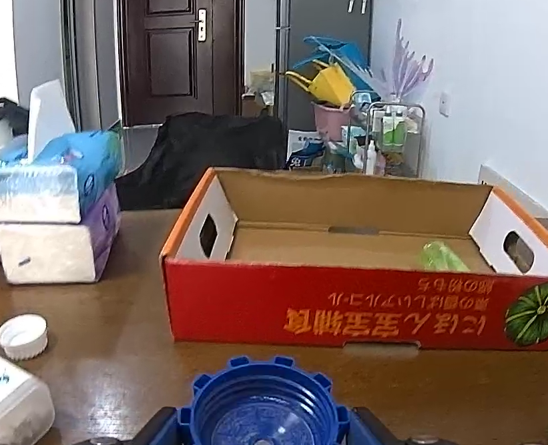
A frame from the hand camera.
- From the camera's point of view, is the red box at (368,311) or the blue cap at (263,437) farther away?
- the red box
- How much distance separates the camera from the spot at pixel (355,36), in inches? Spell it out.
- one hundred thirteen inches
- I'd like the distance from the camera to the spot at pixel (19,342). Answer in inches. Spell it out.
- thirteen inches
- Work out whether the spot at pixel (440,256) or the bench at (109,370) is the more distant one.
- the spot at pixel (440,256)
- i need the depth for the spot at pixel (166,114)
Answer in inches. Spell it out.
- one hundred eighty-three inches
- What's the distance between the blue cap at (263,437) and the bench at (109,370), in inches? Spell it out.
- nine inches
- From where this photo was taken, how far away is the spot at pixel (115,159), in inches? Spell it out.
- twenty inches
